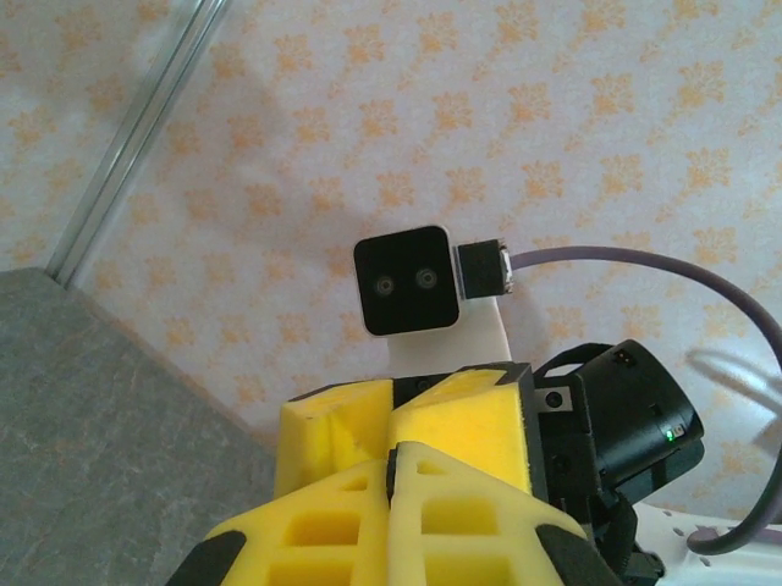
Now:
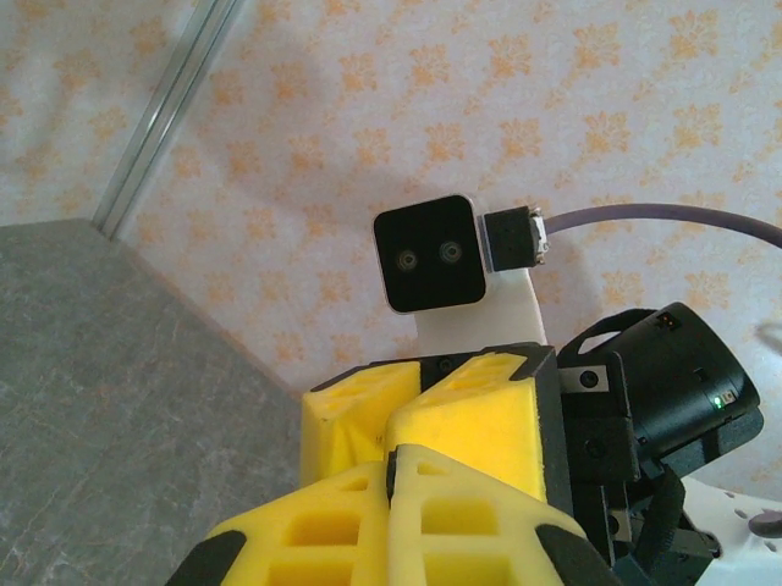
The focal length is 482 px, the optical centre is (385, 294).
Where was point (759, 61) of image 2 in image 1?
[669, 118]
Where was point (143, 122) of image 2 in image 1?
[99, 173]
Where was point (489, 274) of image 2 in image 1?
moved
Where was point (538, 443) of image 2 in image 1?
moved
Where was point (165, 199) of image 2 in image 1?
[122, 246]
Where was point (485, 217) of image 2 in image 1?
moved
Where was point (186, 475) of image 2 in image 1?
[146, 528]
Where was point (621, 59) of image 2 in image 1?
[552, 114]
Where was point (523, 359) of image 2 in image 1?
moved
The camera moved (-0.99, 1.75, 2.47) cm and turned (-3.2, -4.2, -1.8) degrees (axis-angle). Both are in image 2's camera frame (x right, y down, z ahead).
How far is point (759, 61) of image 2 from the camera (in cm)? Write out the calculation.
Match in image 1: (669, 118)
Lens distortion: small
With the camera's turn undone = (669, 118) rotated by (3.2, 4.2, 1.8) degrees = (732, 88)
Parallax in x = 732 - 759 = -27 px
Pixels from centre = 732 - 385 = 347 px
Depth = (focal length * move right - pixels from centre * move ahead) / parallax = (482 * (-0.99) - 347 * 2.47) / (-27) = (-477.18 - 857.09) / (-27) = -1334.27 / (-27) = 49.4 cm
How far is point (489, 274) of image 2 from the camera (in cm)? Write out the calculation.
Match in image 1: it moved, so can't triangulate
Estimated depth: about 18.3 cm
